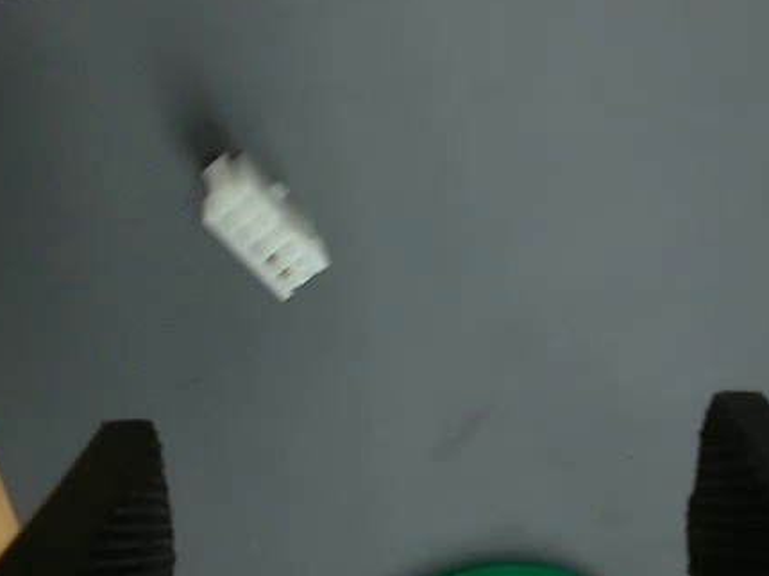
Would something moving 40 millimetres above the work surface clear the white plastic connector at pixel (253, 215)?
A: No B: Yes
B
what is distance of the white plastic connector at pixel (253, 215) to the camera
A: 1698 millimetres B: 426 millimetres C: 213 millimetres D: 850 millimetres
C
